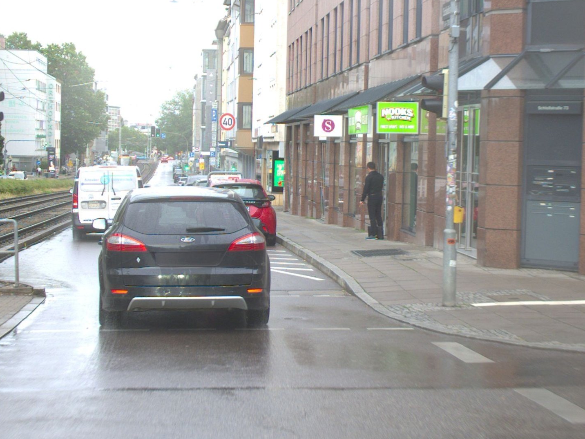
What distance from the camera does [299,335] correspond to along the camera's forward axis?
1385 centimetres

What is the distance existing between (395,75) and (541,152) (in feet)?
36.4

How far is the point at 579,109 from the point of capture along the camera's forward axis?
20.4 metres

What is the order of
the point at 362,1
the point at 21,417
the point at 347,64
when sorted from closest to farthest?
1. the point at 21,417
2. the point at 362,1
3. the point at 347,64

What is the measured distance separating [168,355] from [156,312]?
5.49 feet

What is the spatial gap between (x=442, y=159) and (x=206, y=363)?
15.1 metres

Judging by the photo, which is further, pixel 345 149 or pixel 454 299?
pixel 345 149

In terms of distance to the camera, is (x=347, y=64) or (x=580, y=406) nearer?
(x=580, y=406)

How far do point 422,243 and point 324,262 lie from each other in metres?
3.31

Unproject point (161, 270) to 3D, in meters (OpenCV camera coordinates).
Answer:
(-1.27, 0.49, 13.57)

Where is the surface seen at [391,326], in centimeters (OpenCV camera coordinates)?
(106, 113, 1497)

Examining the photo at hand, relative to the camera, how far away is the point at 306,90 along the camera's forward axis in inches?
2207

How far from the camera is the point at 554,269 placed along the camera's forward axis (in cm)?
2069

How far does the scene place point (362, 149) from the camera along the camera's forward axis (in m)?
38.8

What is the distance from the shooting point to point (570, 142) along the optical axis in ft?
67.9

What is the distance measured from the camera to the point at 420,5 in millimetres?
29525

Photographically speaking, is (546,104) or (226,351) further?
(546,104)

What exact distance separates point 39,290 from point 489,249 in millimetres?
7570

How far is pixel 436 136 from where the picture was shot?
26.6 meters

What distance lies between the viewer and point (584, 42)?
67.1 feet

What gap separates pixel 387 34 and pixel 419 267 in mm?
13045

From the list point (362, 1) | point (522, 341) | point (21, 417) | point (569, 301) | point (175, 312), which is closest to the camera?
point (21, 417)

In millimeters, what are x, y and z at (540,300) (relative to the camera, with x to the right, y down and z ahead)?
(2987, 973, 16958)
